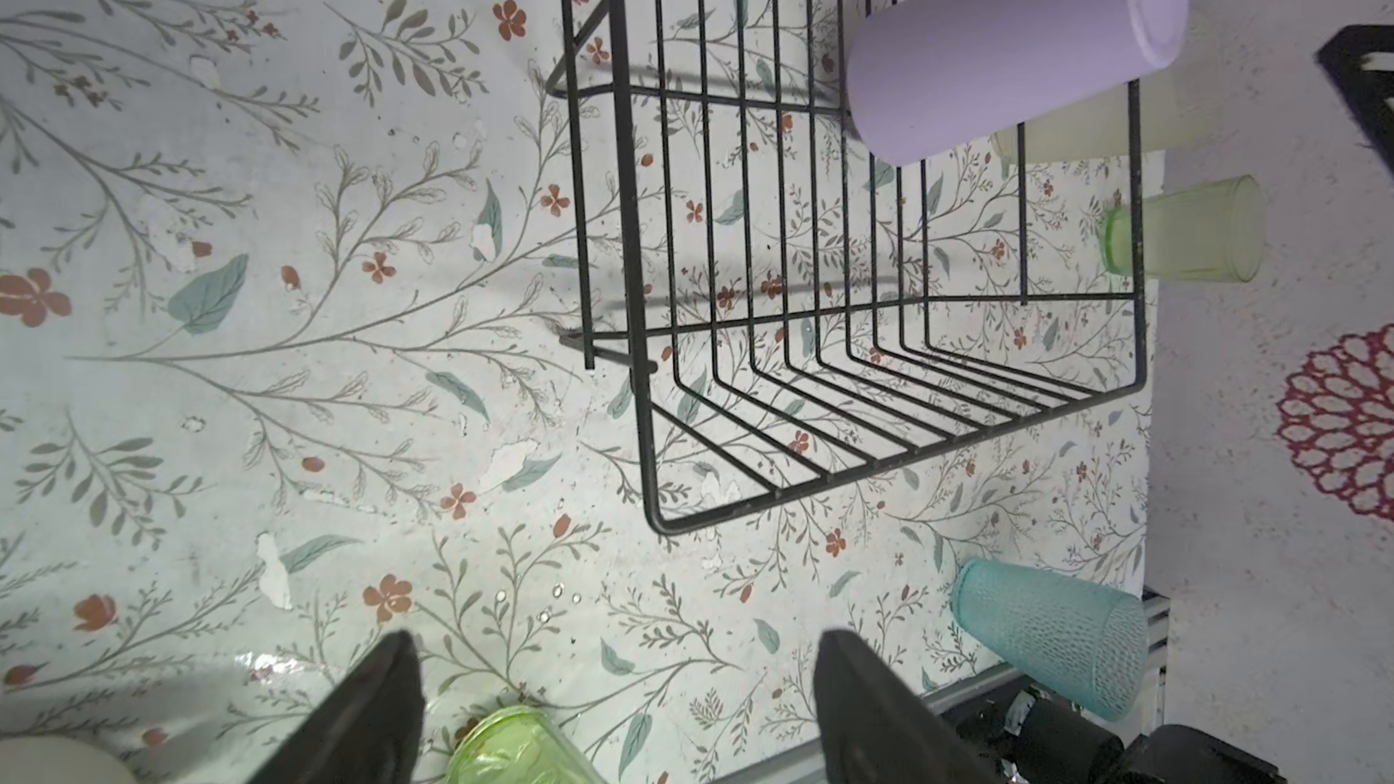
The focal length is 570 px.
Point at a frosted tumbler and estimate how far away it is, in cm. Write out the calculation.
Pixel: (1066, 628)
Opposite edges: (1026, 674), (1077, 579)
Size in pixels = sqrt((1077 - 1026)^2 + (674 - 579)^2) = 108 px
Actual size: about 7.2 cm
Distance from the camera = focal length * actual size / size in pixels = 570 * 7.2 / 108 = 38.0 cm
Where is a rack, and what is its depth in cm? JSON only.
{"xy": [797, 335], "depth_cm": 36.2}
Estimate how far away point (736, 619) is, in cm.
34.5
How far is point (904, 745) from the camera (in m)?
0.068
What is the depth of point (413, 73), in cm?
25.0
